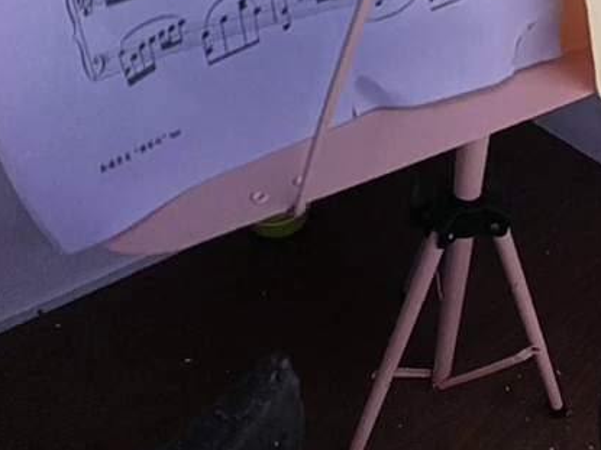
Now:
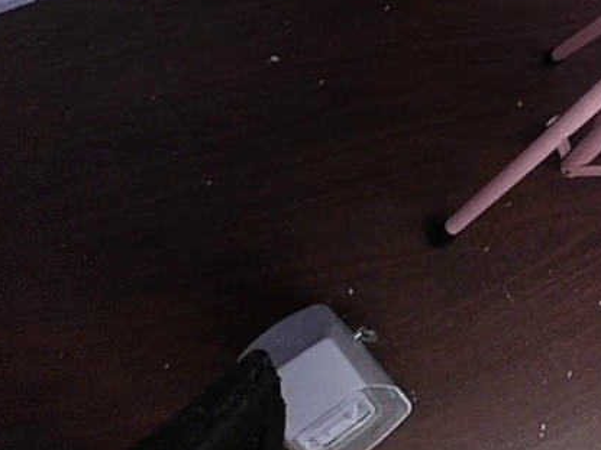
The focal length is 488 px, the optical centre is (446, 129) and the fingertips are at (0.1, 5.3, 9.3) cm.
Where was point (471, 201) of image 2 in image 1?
[356, 436]
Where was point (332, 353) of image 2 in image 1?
out of view
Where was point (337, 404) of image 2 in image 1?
out of view
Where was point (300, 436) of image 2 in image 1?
out of view
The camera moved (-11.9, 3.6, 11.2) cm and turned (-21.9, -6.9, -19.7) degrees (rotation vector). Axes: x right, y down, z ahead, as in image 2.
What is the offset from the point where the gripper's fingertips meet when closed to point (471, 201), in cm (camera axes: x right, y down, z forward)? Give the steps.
Match in image 1: (356, 436)
Lens distortion: too large to triangulate
Depth by eye ≈ 36.1 cm
Right of the camera = (x - centre x) · depth / focal length = (471 - 446) · 36.1 / 488 = 1.8 cm
Down from the camera = (y - centre y) · depth / focal length = (201 - 129) · 36.1 / 488 = 5.3 cm
Offset = (right, down, depth) - fingertips = (1.8, 5.3, 36.1) - (0.1, 5.3, 9.3) = (1.7, 0.0, 26.8) cm
If I closed now, would that point be between the fingertips? no
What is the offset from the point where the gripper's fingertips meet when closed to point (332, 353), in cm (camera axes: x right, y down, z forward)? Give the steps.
Match in image 1: out of view, so can't triangulate
Depth by eye ≈ 16.6 cm
Right of the camera ≈ -4.3 cm
Down from the camera ≈ 8.4 cm
Offset = (right, down, depth) - fingertips = (-4.3, 8.4, 16.6) - (0.1, 5.3, 9.3) = (-4.4, 3.1, 7.3) cm
If I closed now, would that point be between the fingertips? no
